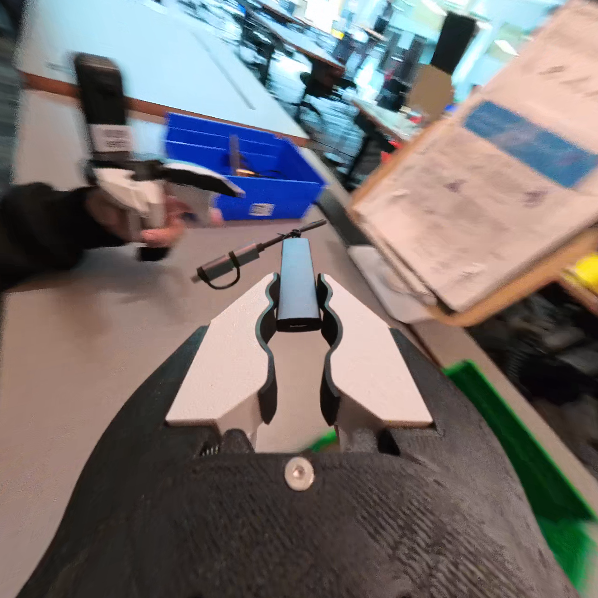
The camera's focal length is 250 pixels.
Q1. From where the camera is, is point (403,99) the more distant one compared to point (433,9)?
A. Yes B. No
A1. B

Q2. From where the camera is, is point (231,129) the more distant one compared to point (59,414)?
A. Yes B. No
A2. A

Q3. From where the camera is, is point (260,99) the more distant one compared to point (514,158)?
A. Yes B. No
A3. A

